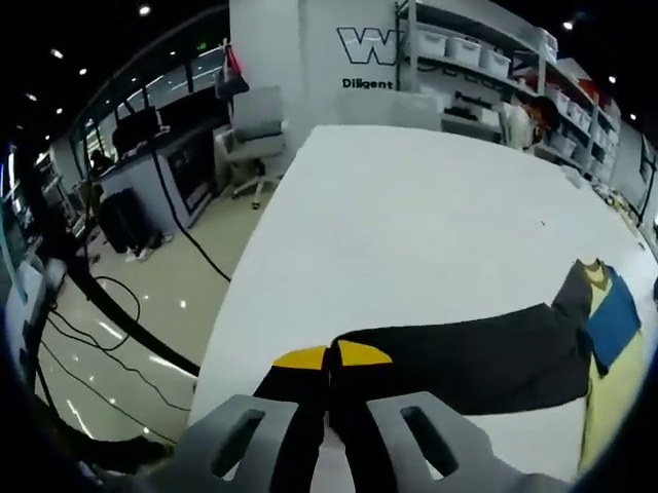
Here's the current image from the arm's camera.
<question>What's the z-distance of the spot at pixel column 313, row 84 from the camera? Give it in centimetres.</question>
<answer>~178.5 cm</answer>
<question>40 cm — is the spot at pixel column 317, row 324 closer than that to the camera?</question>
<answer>yes</answer>
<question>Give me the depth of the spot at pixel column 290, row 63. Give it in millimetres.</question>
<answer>~1452 mm</answer>
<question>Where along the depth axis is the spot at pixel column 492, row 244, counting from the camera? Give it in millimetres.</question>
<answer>~228 mm</answer>
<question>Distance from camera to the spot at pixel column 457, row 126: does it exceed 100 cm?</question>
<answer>yes</answer>
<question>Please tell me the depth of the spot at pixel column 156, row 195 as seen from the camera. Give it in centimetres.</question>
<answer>~124.7 cm</answer>
